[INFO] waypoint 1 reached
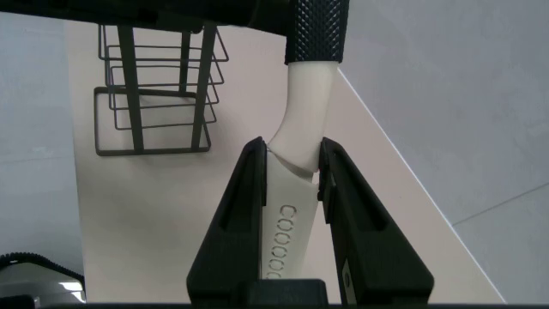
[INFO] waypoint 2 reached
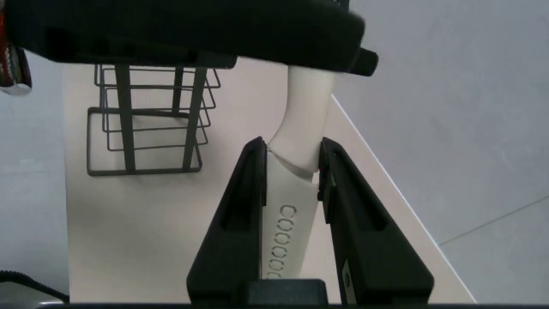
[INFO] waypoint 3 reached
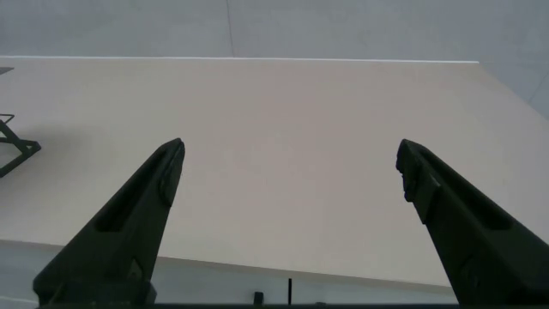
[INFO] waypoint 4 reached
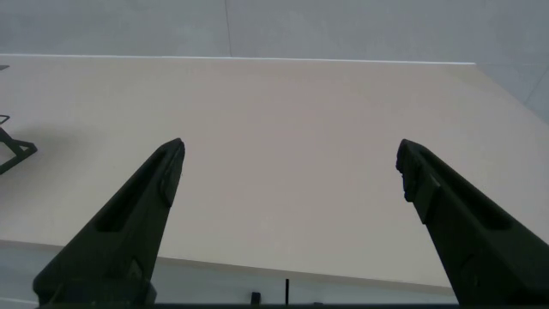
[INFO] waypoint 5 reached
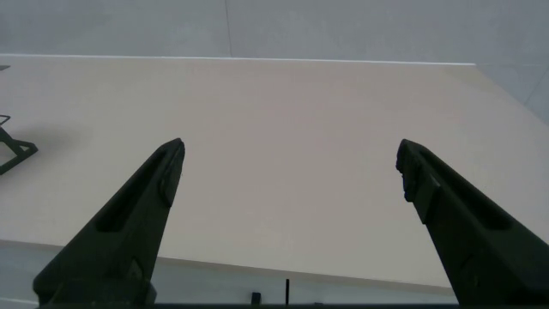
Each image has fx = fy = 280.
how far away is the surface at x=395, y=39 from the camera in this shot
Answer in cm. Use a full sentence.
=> Measured from the camera, the surface at x=395, y=39 is 68.4 centimeters away.
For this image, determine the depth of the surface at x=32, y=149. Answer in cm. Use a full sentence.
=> From the lens, the surface at x=32, y=149 is about 40.9 centimeters away.
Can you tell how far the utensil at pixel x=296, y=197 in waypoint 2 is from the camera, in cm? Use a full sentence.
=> The camera is separated from the utensil at pixel x=296, y=197 in waypoint 2 by 11.6 centimeters.
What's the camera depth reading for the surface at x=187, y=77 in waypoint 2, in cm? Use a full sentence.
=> The distance between the lens and the surface at x=187, y=77 in waypoint 2 is 48.1 centimeters.
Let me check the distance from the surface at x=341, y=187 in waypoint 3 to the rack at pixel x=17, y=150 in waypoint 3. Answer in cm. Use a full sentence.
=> Measured in 3D, the distance from the surface at x=341, y=187 in waypoint 3 to the rack at pixel x=17, y=150 in waypoint 3 is 47.2 centimeters.
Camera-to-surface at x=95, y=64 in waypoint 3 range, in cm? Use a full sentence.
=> The camera depth at the surface at x=95, y=64 in waypoint 3 is 67.1 centimeters.
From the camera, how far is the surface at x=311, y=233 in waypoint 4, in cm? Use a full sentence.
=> The depth of the surface at x=311, y=233 in waypoint 4 is 30.6 centimeters.
